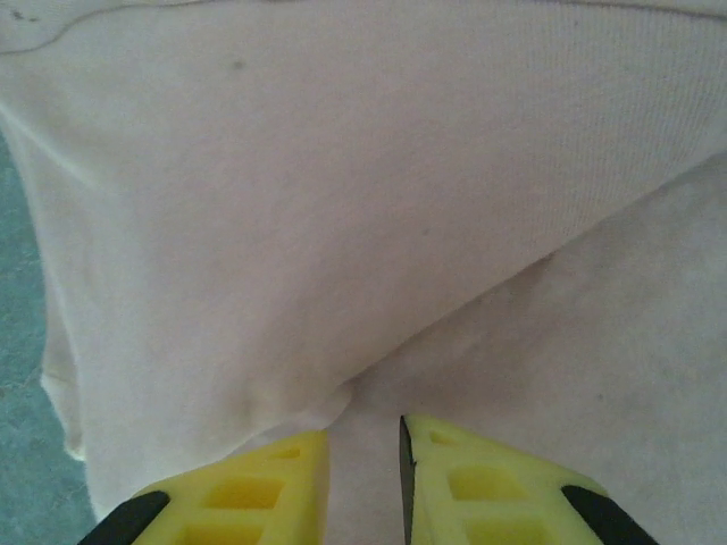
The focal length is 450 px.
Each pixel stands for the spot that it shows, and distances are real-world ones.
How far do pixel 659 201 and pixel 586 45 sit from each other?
32mm

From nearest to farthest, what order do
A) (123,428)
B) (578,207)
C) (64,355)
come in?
(578,207) → (123,428) → (64,355)

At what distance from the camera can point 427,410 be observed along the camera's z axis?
0.374 feet

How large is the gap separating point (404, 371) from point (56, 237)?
0.438ft

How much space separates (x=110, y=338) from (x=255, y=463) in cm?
9.2

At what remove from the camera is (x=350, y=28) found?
9.9 centimetres

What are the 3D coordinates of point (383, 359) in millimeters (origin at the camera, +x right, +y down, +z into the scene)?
(7, 22, 116)

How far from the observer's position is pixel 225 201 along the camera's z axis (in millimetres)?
122

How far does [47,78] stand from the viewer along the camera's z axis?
14.6 centimetres

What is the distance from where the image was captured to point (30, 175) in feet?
0.53

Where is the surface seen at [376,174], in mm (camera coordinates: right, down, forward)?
(4, -23, 103)

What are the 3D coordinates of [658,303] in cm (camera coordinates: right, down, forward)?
(5.8, 0.6, 8.6)

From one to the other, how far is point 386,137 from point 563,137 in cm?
3.7

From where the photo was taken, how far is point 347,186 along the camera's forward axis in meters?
0.11

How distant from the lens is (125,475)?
0.14m

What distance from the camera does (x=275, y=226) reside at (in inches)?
4.57

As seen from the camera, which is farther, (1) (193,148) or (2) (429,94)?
(1) (193,148)

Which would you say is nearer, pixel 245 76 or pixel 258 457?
pixel 258 457

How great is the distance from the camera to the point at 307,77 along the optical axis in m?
0.11

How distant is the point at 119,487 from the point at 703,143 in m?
0.17

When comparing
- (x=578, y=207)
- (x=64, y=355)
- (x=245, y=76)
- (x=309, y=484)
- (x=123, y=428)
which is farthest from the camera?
(x=64, y=355)

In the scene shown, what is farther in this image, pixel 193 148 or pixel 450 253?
pixel 193 148
